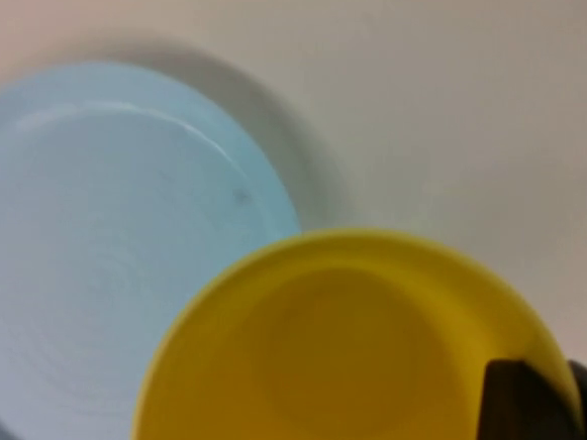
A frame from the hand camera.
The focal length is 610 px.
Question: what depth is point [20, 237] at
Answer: I'd estimate 29.7cm.

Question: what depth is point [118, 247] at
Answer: I'd estimate 29.0cm.

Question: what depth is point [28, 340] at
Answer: I'd estimate 29.0cm.

